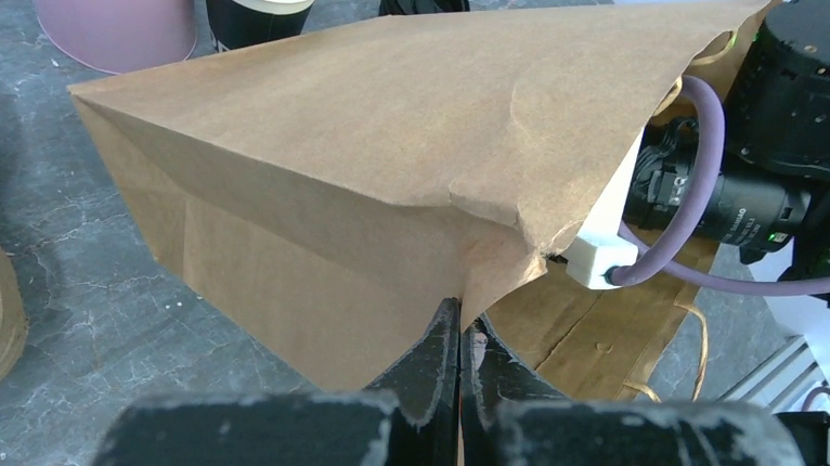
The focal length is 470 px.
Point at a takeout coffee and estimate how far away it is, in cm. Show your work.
Location: (257, 16)
Edge pixels: (208, 20), (305, 20)
Size in the image = 305 - 208 = 97 px
True size: about 7.4 cm
Distance from the camera = focal length * true size / size in the image = 470 * 7.4 / 97 = 35.9 cm
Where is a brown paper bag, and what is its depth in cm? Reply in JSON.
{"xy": [362, 165], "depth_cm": 14.9}
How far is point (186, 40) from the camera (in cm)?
38.2
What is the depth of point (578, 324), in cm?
25.0
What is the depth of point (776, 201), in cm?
22.5
